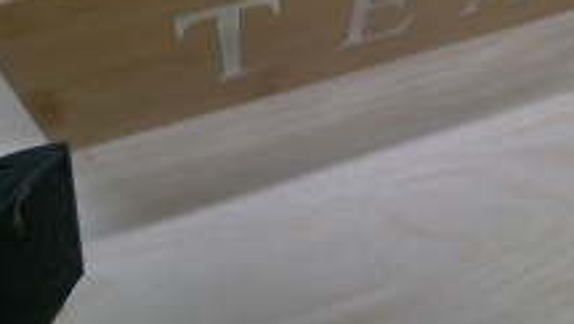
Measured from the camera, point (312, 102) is 21.2 cm away.
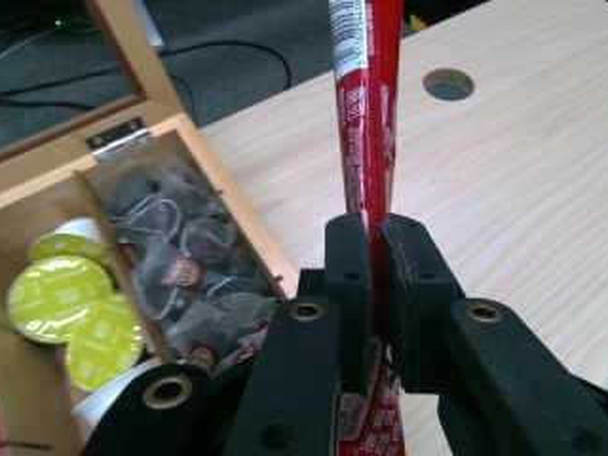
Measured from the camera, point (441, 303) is 7.6 cm away.
